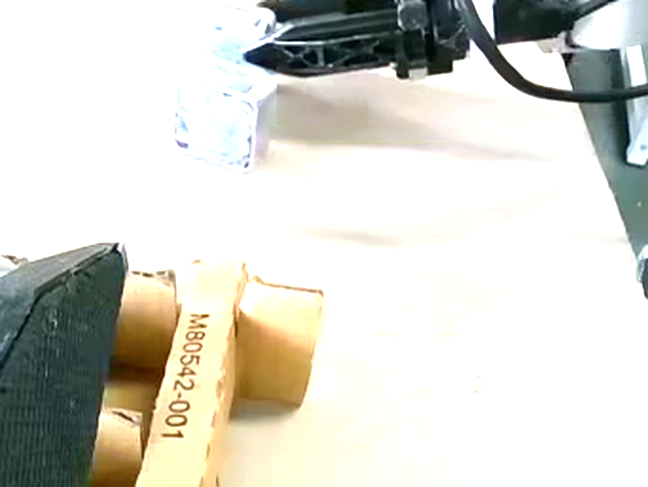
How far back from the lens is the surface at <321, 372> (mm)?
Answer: 252 millimeters
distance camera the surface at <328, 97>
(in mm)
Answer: 376 millimeters
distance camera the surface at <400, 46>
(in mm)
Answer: 324 millimeters
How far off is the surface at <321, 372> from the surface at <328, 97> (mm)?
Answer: 171 millimeters
